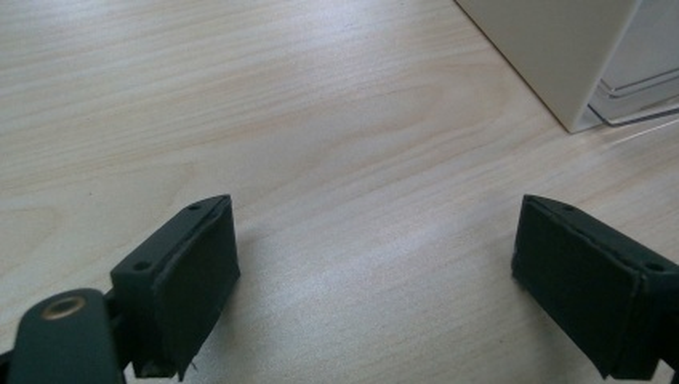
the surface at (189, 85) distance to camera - 14 cm.
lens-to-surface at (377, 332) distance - 10 cm.
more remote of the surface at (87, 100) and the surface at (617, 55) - The surface at (87, 100).
